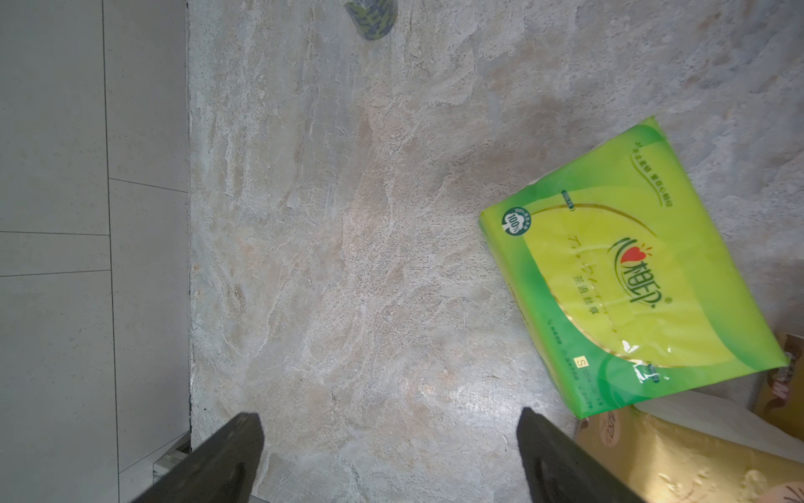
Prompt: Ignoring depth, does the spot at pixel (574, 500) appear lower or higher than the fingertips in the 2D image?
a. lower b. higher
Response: a

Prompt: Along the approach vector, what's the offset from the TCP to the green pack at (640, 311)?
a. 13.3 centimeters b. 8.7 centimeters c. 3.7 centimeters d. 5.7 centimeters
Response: d

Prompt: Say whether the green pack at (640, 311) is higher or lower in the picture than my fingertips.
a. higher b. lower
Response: a

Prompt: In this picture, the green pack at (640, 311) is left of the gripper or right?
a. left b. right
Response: b

